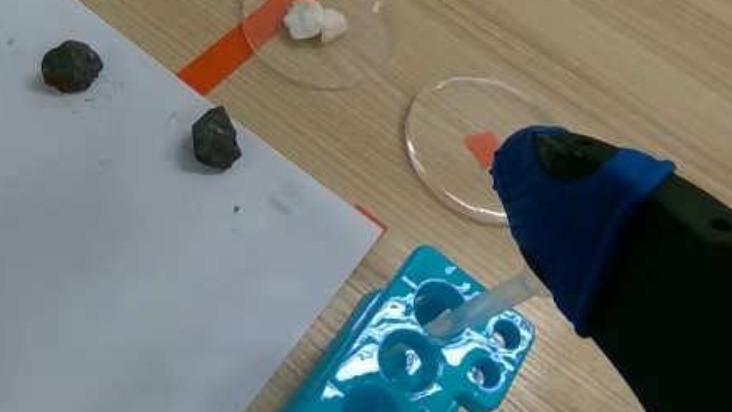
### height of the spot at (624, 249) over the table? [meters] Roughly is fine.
It's 0.20 metres up.

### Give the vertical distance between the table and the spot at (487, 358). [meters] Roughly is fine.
Its height is 0.07 metres.

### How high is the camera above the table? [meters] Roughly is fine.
The camera is at 0.27 metres.

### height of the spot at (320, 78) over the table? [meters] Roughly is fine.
Its height is 0.00 metres.

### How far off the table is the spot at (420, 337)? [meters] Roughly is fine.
It's 0.07 metres up.

